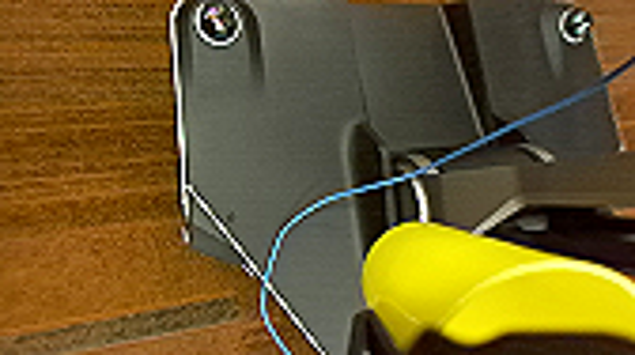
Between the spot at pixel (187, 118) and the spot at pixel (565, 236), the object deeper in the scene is the spot at pixel (187, 118).
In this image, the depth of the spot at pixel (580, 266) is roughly four inches.
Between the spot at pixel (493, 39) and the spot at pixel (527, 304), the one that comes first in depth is the spot at pixel (527, 304).
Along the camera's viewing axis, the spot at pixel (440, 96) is twenty inches out.
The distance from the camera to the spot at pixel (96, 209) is twenty-two inches.
